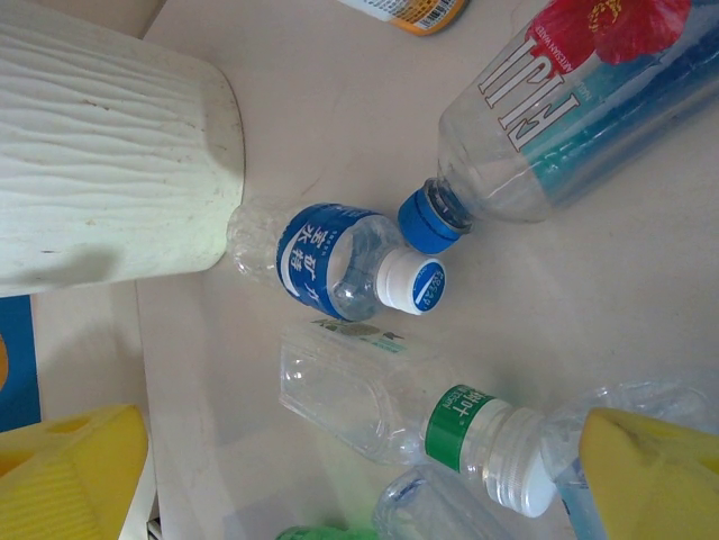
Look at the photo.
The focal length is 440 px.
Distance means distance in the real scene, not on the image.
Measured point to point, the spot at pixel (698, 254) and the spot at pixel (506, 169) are 3.1in apart.
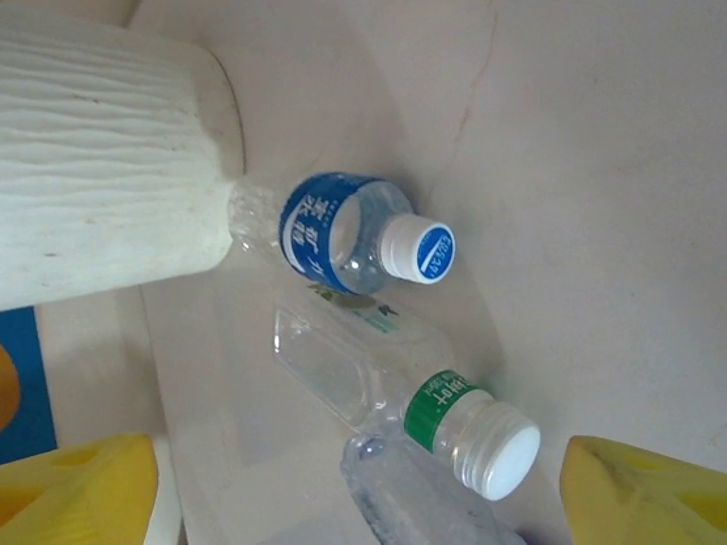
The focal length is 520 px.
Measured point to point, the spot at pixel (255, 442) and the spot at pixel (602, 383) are 14.1in apart.
